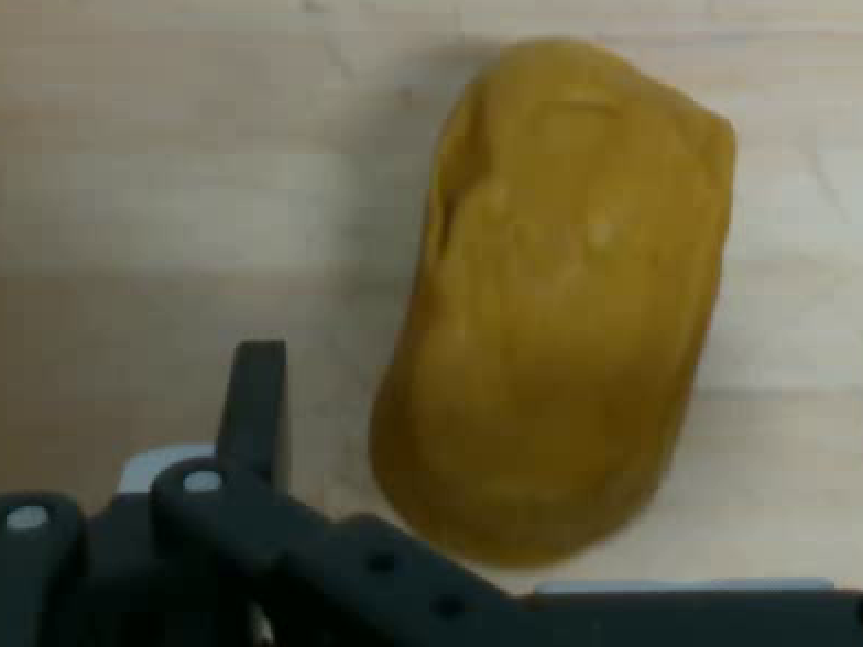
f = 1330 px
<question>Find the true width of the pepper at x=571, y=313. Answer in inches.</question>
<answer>about 1.9 inches</answer>
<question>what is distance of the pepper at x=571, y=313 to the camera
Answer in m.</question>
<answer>about 0.214 meters</answer>
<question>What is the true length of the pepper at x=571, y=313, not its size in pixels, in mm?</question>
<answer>about 91 millimeters</answer>
